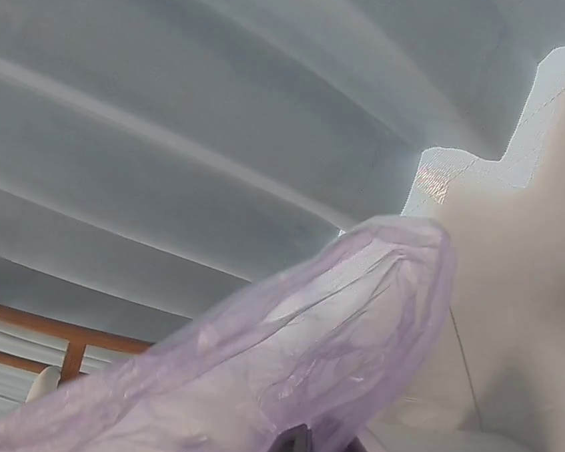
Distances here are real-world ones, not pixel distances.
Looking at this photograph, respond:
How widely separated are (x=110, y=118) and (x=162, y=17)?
117 millimetres

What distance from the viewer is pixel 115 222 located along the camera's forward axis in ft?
1.473

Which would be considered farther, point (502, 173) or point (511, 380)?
point (502, 173)

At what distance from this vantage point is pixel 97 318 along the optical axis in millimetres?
684

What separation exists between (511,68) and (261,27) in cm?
28.7

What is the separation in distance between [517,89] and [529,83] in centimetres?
3.0

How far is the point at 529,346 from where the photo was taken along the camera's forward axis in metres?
0.285

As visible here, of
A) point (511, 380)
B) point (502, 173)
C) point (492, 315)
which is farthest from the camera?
point (502, 173)

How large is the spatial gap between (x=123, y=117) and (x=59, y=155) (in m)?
0.153

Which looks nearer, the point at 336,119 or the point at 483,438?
the point at 483,438

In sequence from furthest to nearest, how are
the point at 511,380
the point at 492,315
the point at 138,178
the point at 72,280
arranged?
1. the point at 72,280
2. the point at 138,178
3. the point at 492,315
4. the point at 511,380

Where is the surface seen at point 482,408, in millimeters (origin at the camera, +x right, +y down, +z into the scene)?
(212, 194, 301)

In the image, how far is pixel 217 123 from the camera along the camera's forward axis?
0.368m

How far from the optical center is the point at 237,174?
15.78 inches

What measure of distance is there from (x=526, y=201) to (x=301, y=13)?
324 millimetres

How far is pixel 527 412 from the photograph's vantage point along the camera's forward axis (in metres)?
0.258

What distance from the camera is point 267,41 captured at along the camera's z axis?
0.370 meters

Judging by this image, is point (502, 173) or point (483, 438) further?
point (502, 173)

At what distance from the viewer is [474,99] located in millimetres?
322

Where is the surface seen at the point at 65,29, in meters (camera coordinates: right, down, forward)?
(-0.219, -0.197, 0.296)

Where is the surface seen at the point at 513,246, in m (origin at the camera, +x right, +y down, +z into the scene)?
(0.264, 0.020, 0.344)

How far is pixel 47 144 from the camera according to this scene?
41.0cm

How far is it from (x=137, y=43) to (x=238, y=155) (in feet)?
0.522
